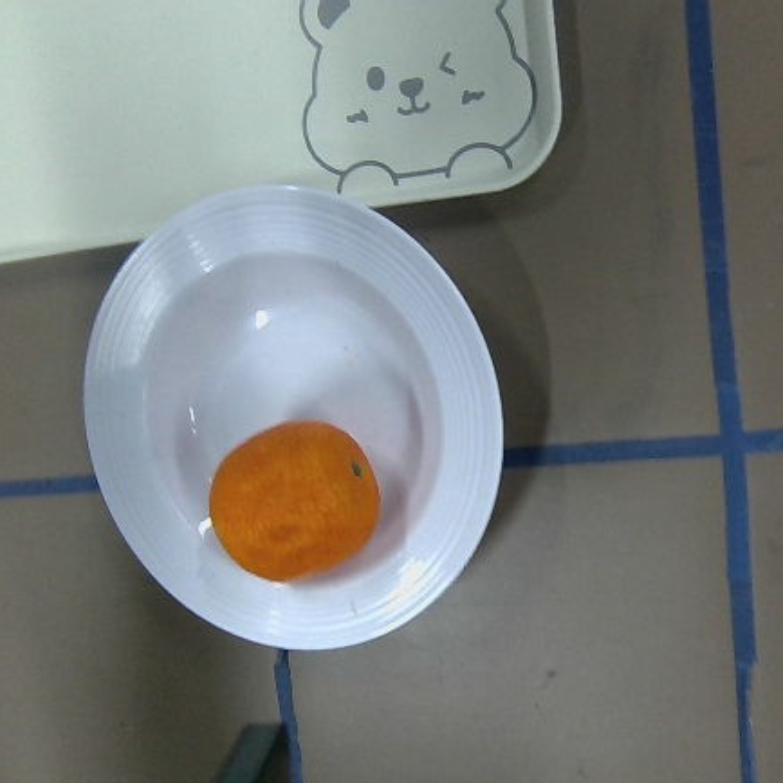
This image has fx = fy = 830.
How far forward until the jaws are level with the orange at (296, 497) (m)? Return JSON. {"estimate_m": 0.208}
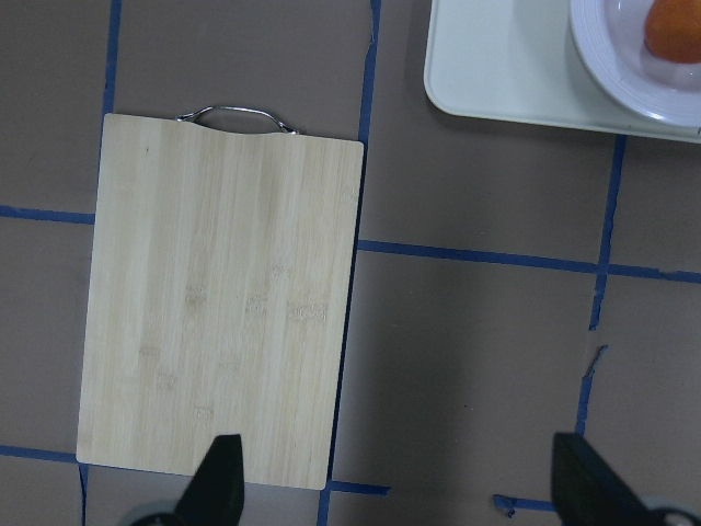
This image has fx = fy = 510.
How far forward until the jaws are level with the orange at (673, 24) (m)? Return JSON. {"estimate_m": 0.286}
